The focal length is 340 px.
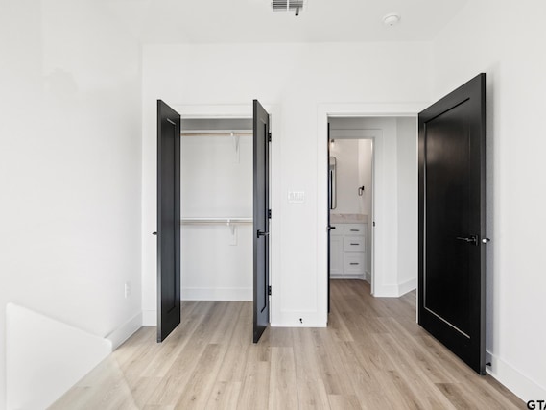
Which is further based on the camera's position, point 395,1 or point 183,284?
point 183,284

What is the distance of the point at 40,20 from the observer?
1.89m

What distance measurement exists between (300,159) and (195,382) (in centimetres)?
205

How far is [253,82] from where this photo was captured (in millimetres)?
3251

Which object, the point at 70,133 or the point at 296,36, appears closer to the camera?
the point at 70,133

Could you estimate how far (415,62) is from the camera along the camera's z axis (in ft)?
10.6

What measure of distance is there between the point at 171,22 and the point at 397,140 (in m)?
2.94

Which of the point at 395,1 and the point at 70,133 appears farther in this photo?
the point at 395,1

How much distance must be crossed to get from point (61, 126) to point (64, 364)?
1.46 meters

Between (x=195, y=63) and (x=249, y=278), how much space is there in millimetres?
2440

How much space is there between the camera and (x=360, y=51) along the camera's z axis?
127 inches

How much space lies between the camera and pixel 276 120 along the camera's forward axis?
3245 millimetres

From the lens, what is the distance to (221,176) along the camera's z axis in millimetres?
4093

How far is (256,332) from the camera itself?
2768 mm

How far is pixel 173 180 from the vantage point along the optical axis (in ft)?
10.1

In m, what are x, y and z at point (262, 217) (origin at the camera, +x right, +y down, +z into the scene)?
(-0.10, 0.11, 3.02)

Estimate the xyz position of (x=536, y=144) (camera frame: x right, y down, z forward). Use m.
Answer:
(1.50, -0.34, 1.93)

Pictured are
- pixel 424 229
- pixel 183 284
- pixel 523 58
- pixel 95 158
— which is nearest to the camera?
pixel 523 58

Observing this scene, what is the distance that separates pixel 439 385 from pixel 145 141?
3.09 metres

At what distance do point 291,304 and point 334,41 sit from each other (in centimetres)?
253

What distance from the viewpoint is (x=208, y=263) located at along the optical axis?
4096 mm

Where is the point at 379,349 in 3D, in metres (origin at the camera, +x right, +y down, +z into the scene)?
(0.84, 1.14, 2.67)

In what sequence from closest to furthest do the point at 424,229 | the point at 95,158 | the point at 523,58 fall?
the point at 523,58 → the point at 95,158 → the point at 424,229
